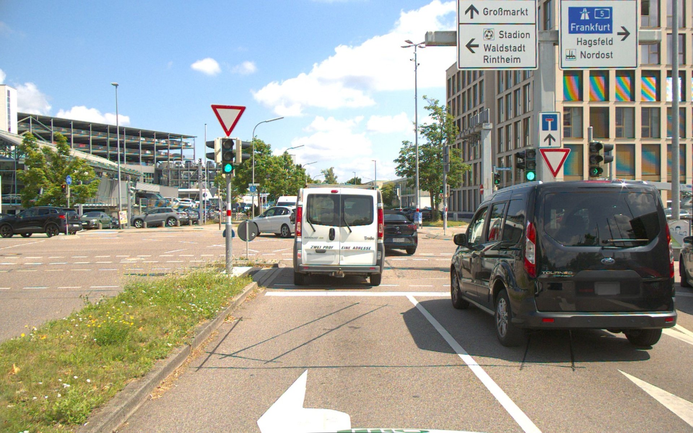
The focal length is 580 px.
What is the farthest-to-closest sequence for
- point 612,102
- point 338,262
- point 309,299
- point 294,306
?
1. point 612,102
2. point 338,262
3. point 309,299
4. point 294,306

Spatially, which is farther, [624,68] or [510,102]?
[510,102]

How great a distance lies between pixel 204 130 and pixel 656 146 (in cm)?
5626

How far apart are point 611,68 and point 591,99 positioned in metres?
46.6

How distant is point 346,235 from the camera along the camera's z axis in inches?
444

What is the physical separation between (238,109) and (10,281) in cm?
625

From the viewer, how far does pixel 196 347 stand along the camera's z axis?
20.8 feet

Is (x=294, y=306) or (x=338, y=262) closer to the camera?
(x=294, y=306)

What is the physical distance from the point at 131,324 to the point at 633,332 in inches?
218

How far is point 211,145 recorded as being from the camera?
13973 mm

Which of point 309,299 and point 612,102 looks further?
point 612,102

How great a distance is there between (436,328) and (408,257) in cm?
1141

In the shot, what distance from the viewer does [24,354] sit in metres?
5.41

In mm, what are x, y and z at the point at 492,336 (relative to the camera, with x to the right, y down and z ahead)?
(1710, 1433, 7076)

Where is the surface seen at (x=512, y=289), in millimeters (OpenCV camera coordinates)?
(1899, 868, 6908)

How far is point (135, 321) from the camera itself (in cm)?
675

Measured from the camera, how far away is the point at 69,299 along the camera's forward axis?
398 inches

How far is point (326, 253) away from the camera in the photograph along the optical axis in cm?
1129

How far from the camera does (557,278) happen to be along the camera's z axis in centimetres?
581

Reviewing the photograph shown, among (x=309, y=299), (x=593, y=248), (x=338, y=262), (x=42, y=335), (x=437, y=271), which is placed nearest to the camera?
(x=593, y=248)

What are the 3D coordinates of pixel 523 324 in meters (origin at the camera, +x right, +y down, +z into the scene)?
(1.78, 1.11, 6.08)

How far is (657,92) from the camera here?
191 ft

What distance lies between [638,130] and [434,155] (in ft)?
67.7
